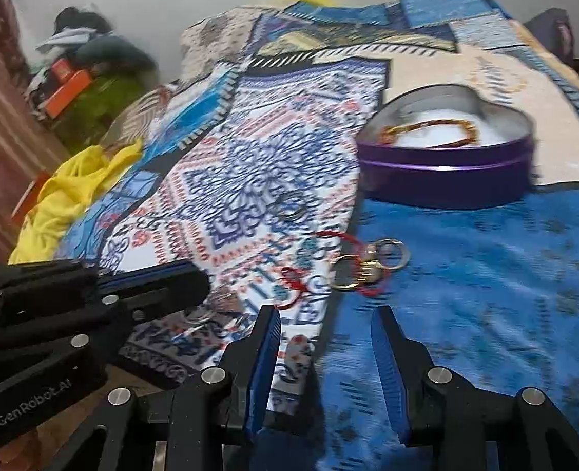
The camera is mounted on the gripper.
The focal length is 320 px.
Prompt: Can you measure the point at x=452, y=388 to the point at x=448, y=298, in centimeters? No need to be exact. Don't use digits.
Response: Six centimetres

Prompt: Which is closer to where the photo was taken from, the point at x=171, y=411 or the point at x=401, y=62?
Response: The point at x=171, y=411

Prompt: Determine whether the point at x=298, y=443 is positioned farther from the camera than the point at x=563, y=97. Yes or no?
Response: No

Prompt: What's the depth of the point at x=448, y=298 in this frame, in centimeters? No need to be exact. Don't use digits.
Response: Twelve centimetres

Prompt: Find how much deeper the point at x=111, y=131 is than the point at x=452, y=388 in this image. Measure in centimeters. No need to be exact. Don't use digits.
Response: One hundred four centimetres

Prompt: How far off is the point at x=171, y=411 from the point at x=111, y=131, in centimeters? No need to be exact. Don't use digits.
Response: One hundred thirty-four centimetres

